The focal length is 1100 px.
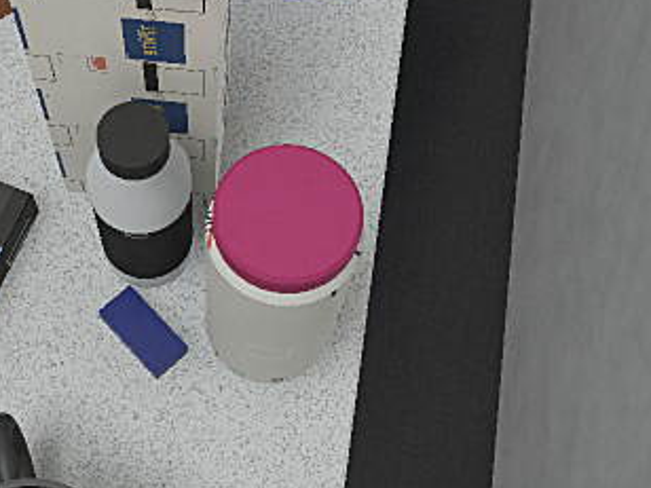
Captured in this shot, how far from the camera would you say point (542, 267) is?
1402 millimetres

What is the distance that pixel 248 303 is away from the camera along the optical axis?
42.3 cm

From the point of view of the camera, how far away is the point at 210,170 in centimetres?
52.7

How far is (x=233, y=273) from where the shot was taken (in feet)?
1.362

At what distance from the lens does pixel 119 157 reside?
43.4 centimetres

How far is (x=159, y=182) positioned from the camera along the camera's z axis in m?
0.455
